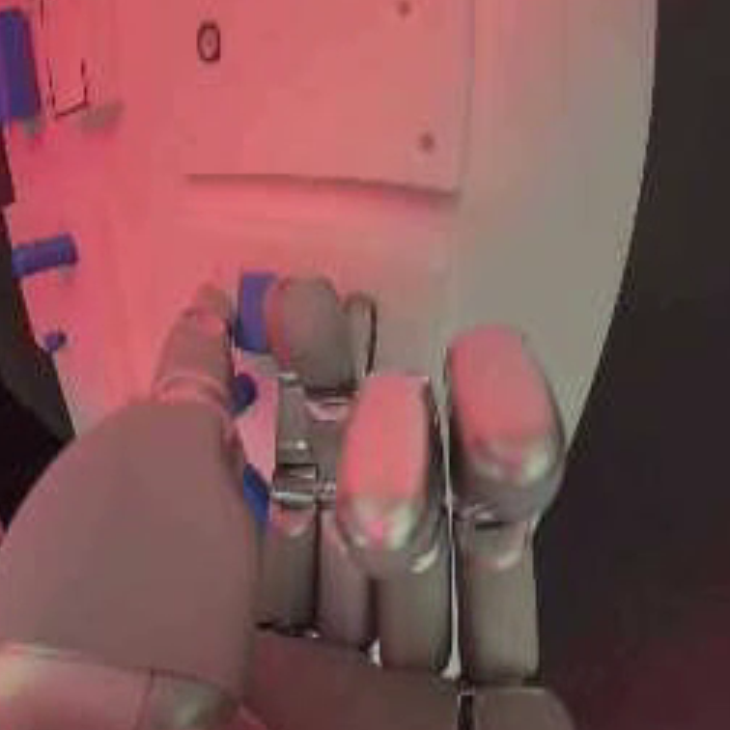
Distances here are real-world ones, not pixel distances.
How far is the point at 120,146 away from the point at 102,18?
0.056 metres

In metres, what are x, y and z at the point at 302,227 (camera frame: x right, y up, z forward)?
(-0.021, 0.040, 0.141)

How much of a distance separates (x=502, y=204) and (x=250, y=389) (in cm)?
12.3

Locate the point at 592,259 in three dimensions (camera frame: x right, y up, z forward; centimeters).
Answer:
(6.7, 2.5, 10.7)

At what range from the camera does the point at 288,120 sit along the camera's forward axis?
0.407ft

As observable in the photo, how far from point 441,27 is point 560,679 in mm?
215

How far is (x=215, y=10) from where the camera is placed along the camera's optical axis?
0.385 feet

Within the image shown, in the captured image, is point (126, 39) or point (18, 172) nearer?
point (126, 39)

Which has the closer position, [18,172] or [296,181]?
[296,181]

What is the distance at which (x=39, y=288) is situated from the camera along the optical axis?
25.8 centimetres

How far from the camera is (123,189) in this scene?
0.580 ft

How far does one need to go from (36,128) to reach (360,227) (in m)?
0.259

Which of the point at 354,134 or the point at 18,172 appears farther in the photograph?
the point at 18,172

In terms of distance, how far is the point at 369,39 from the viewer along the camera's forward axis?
4.12 inches

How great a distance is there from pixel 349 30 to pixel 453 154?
1.69 inches

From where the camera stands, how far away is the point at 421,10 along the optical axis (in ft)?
0.316

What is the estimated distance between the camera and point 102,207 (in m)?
0.188

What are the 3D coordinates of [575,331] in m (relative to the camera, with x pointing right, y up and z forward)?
(0.065, 0.009, 0.116)

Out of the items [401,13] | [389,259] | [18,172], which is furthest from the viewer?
[18,172]

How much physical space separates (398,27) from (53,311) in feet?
1.024

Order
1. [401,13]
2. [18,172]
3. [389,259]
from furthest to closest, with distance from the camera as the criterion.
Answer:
[18,172] > [389,259] > [401,13]

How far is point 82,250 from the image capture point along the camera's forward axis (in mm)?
209

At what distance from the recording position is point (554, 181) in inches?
4.10
